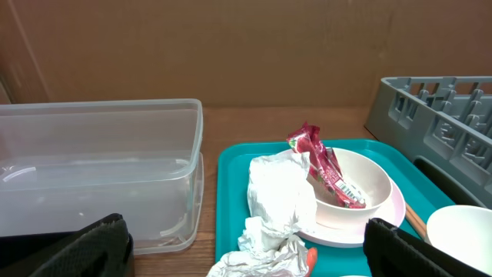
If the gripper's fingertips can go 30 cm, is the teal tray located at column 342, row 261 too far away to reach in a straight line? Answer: no
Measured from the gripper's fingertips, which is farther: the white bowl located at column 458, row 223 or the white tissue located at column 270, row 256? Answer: the white bowl
